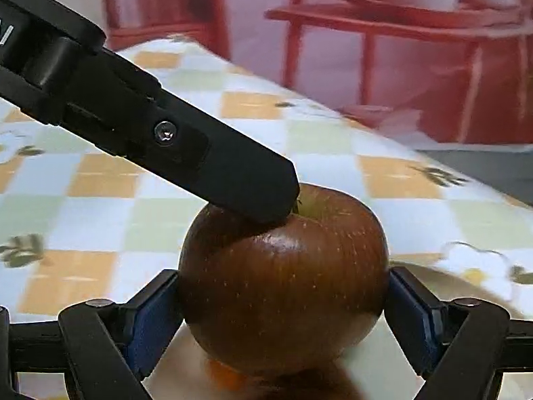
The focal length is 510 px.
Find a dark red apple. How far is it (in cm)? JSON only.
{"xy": [275, 302], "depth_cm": 11.7}
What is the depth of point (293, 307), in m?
0.118
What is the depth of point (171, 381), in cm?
21.1
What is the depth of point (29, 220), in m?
0.325
